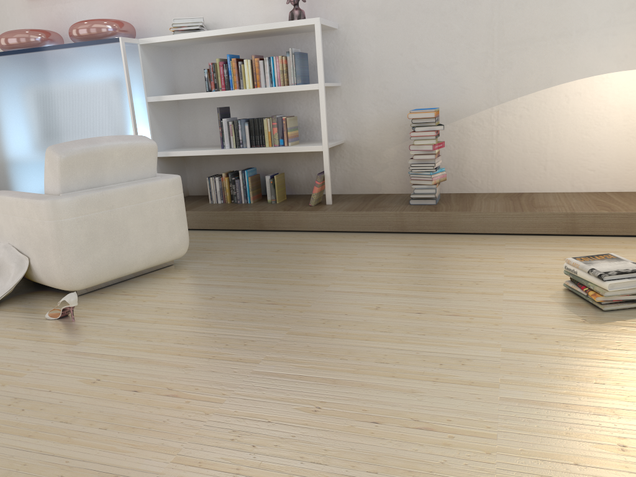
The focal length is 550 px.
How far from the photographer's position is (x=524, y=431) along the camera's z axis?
1629 mm

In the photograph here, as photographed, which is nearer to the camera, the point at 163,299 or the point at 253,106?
the point at 163,299

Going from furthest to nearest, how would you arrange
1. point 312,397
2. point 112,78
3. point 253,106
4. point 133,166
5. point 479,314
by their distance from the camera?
point 253,106
point 112,78
point 133,166
point 479,314
point 312,397

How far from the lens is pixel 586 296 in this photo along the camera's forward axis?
8.34 feet

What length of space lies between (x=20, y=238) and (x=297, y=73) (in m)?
2.28

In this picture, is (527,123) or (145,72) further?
(145,72)

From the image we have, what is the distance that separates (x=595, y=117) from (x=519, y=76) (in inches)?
24.3

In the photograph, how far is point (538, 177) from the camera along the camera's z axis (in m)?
4.25

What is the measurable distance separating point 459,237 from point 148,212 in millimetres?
2043

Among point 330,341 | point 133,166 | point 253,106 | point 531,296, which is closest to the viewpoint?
point 330,341

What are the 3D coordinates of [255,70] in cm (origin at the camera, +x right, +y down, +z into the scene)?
(-50, -133, 438)

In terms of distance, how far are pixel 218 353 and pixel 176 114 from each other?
11.0 feet

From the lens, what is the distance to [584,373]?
1926 mm

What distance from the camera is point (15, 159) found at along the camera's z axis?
501cm

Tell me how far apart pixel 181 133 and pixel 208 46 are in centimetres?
83

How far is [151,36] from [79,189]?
248cm

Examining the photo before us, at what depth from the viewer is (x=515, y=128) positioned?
13.8 feet

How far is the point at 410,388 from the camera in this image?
6.27ft

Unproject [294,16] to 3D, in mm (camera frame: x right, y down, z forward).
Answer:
(-185, -1718, 4261)

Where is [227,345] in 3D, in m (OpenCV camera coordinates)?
(-0.39, 0.46, 2.35)

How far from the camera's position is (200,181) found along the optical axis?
523 cm

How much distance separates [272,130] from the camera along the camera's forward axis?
4.44 m

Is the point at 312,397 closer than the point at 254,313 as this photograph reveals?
Yes
